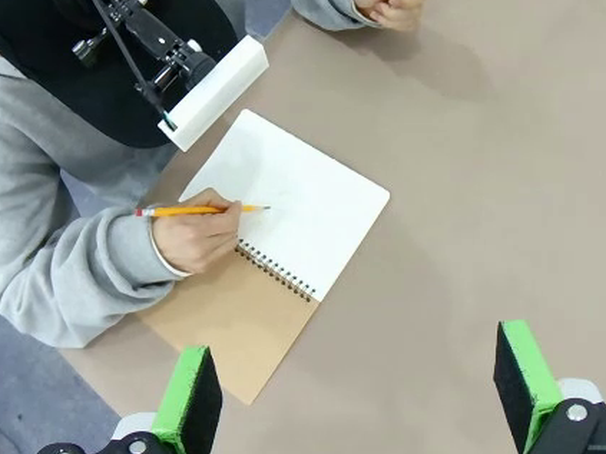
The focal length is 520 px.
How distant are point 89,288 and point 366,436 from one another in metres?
0.337

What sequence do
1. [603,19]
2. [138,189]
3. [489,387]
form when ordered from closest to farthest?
[489,387] < [603,19] < [138,189]

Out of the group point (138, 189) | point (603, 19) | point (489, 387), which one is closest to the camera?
point (489, 387)

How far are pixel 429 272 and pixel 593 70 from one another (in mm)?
315

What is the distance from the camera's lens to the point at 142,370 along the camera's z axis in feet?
1.912

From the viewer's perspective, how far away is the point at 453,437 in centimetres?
49.5

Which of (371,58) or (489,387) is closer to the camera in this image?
(489,387)

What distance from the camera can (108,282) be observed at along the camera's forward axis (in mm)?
542

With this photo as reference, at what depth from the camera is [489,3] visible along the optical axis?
1.886 ft

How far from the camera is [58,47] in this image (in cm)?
38.2

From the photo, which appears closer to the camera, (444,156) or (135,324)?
(444,156)

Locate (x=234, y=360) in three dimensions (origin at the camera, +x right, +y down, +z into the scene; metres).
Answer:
(-0.076, 0.148, 0.559)

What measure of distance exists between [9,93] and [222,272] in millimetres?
317

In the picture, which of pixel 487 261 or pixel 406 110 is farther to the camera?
pixel 406 110

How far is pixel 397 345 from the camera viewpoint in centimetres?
52.7

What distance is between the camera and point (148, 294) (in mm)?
546

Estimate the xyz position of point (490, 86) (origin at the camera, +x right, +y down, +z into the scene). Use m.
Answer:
(0.217, -0.160, 0.555)

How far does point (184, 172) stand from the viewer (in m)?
0.618

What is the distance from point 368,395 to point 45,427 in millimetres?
1469

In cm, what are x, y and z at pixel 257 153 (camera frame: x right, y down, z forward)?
(-5.4, -8.5, 60.0)

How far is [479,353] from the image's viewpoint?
506 millimetres

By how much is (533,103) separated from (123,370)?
1.890 ft

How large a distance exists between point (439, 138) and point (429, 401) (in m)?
0.287
